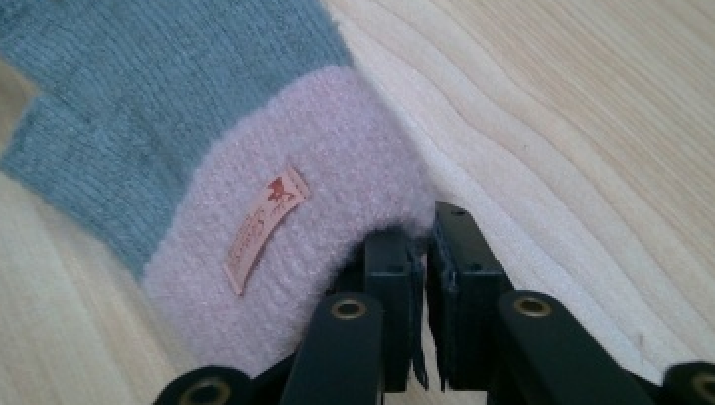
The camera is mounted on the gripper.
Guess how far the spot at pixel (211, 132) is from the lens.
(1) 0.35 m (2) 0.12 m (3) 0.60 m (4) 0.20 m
2
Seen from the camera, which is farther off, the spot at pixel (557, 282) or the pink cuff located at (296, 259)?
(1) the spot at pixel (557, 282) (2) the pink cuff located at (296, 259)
1
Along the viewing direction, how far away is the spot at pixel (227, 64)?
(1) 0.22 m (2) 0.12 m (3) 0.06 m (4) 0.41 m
2
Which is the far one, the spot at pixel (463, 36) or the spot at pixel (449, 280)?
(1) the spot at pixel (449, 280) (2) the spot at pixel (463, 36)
2
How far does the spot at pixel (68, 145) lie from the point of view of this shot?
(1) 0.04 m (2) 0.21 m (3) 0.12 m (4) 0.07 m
3
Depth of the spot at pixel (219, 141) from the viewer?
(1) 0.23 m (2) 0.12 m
2
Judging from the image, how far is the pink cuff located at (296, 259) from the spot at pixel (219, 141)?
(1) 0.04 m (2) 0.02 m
1
